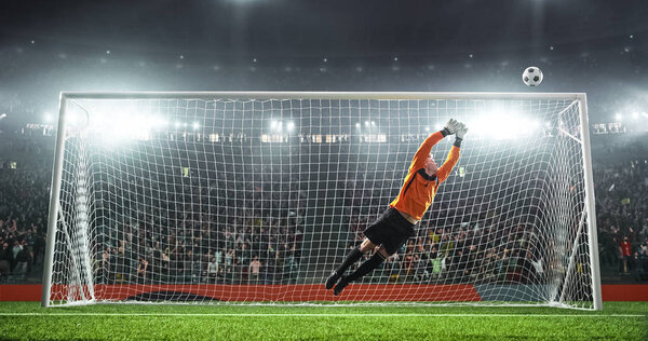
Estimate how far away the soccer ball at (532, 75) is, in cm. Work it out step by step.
Edge pixels: (521, 76), (543, 76)
True span ≈ 29.5 cm
Span in pixels = 543 - 521 = 22 px
Focal length ≈ 450 px
Depth = focal length × true span / span in pixels = 450 × 29.5 / 22 = 603.4 cm
